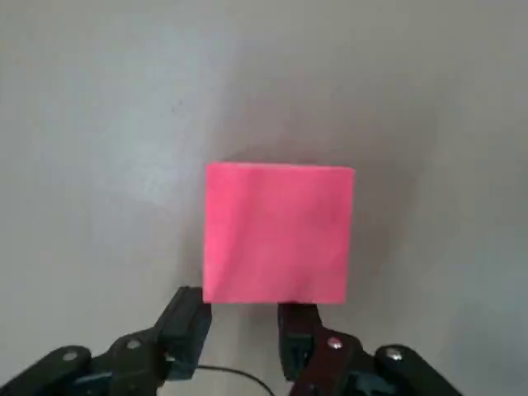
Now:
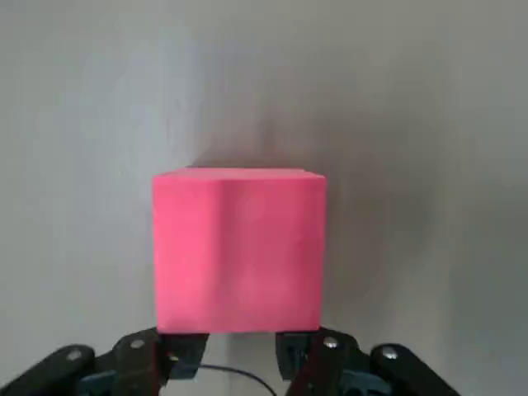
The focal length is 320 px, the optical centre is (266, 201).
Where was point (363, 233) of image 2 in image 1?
[392, 126]
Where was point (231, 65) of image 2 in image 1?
out of view
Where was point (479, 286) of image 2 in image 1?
[484, 208]
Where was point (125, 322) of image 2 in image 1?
[151, 155]
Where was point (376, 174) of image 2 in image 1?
[417, 73]
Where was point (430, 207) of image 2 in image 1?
[457, 118]
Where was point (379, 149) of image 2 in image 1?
[425, 50]
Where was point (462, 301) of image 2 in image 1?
[465, 218]
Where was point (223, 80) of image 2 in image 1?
out of view
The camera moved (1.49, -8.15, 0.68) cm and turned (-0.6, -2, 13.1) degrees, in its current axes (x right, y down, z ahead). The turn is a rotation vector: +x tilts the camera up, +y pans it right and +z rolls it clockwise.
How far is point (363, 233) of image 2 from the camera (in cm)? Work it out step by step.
Same point in image 1: (392, 126)
Lens distortion: small
Corrected for the turn = (392, 126) rotated by (0.6, 2, -13.1) degrees = (384, 93)
Shift in y = 93 - 233 = -140 px
Pixels from centre = 93 - 201 = -108 px
Depth = (focal length * move down - pixels from centre * move ahead) / shift = (320 * (-8.15) - (-108) * 0.68) / (-140) = (-2608 - (-73.44)) / (-140) = -2534.56 / (-140) = 18.1 cm
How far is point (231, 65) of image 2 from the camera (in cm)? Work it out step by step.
Same point in image 1: out of view, so can't triangulate
Estimated depth: about 16.4 cm
